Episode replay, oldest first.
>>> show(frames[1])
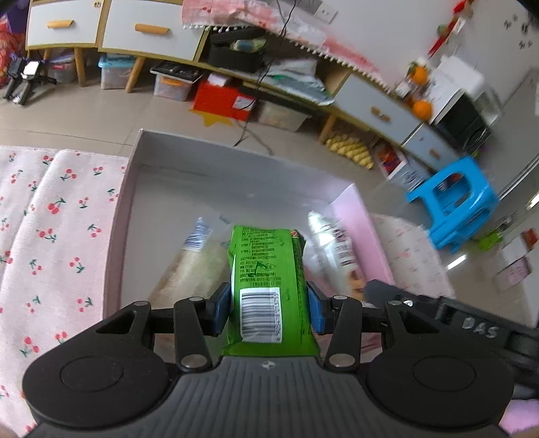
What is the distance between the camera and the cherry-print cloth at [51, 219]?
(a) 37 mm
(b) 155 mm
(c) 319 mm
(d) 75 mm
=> b
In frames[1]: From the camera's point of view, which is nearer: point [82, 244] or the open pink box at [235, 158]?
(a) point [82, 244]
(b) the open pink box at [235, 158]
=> a
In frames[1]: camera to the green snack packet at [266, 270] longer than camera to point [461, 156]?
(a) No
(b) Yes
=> a
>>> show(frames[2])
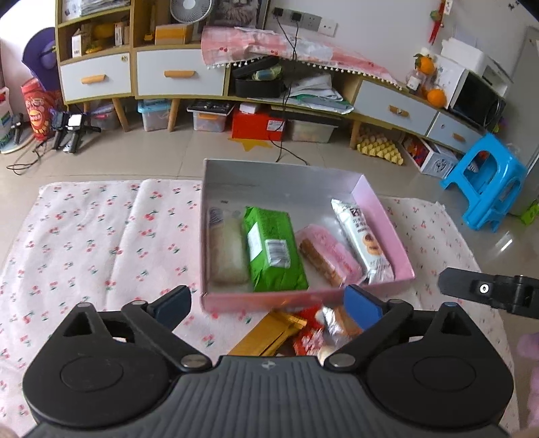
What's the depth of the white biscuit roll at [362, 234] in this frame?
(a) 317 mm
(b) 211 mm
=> a
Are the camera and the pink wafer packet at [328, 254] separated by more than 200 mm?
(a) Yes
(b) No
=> a
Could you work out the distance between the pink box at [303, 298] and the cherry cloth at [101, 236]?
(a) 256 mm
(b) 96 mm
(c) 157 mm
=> a
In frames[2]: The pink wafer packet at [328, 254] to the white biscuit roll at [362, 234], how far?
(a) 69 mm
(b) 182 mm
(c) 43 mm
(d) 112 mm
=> a
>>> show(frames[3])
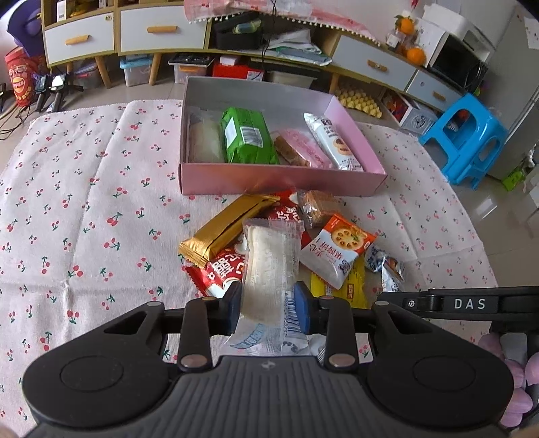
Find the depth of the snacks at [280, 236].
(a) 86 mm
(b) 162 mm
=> b
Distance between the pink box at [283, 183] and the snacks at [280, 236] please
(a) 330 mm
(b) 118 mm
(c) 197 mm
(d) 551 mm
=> b
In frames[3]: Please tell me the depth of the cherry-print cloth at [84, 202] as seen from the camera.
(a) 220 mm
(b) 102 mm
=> a
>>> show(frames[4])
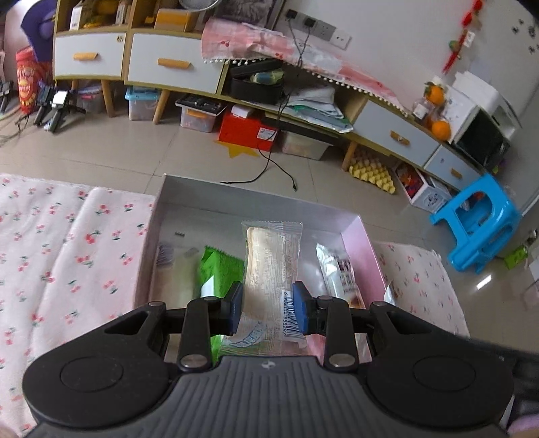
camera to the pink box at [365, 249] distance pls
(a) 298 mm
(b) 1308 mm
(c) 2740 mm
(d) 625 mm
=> a
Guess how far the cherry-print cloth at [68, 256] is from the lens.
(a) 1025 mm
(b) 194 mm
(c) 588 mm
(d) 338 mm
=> b
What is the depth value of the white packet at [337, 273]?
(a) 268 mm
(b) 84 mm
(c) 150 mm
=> a
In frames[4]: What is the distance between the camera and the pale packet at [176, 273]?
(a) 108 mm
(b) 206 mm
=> b
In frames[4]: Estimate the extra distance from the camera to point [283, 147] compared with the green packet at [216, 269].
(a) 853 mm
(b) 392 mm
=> a
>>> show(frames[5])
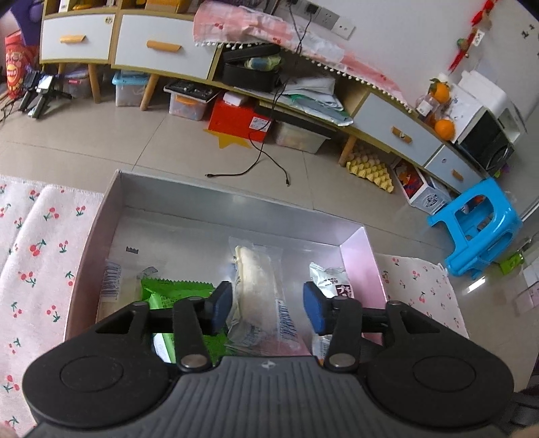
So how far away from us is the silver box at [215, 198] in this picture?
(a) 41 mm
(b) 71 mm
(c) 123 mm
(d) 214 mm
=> d
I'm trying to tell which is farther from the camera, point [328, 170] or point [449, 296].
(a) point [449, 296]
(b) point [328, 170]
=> b
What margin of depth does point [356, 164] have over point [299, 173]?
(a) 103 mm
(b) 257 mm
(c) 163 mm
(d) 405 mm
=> c
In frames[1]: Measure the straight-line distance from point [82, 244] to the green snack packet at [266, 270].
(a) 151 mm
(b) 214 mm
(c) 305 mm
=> a
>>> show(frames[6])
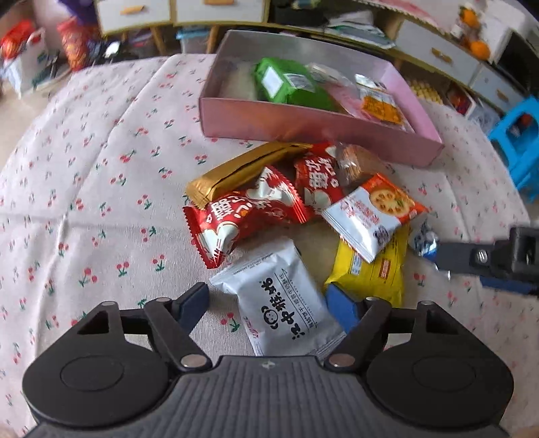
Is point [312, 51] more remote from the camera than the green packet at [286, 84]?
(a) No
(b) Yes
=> b
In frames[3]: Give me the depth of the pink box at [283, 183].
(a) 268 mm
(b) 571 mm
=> a
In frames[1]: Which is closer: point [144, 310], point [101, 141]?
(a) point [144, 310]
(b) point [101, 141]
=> a
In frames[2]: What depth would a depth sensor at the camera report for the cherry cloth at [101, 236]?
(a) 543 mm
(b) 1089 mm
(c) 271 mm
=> c
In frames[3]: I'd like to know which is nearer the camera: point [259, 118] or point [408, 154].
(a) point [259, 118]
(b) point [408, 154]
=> a
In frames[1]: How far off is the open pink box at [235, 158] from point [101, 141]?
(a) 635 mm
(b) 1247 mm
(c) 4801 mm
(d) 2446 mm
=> a
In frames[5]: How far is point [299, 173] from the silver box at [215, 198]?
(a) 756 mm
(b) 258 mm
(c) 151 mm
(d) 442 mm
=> a
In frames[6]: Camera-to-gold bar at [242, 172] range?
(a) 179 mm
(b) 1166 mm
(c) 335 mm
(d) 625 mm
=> a
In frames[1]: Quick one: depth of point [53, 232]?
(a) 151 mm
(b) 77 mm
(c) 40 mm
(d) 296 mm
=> a
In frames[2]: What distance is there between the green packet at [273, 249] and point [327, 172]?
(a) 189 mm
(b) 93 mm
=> a
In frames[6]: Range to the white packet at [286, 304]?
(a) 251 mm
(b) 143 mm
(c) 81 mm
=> b
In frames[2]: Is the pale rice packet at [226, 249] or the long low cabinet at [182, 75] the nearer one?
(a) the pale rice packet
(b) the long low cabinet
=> a
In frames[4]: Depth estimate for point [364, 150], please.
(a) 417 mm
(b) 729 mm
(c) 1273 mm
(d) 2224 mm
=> c
